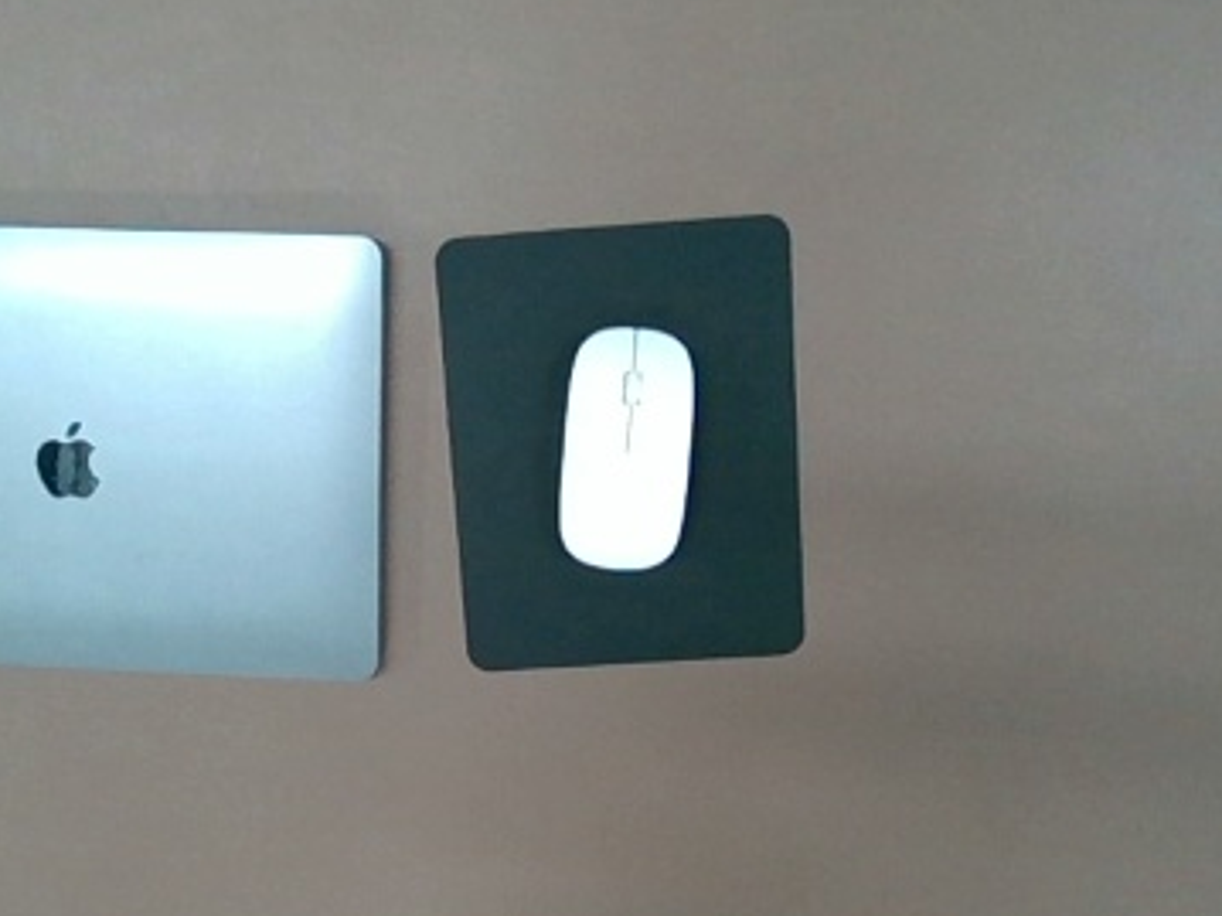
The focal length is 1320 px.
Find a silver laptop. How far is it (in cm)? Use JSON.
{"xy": [59, 447], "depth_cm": 63.2}
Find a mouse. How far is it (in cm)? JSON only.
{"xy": [634, 386], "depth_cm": 60.6}
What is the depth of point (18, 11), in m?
0.60
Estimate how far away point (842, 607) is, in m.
0.64
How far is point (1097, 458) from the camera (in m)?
0.62
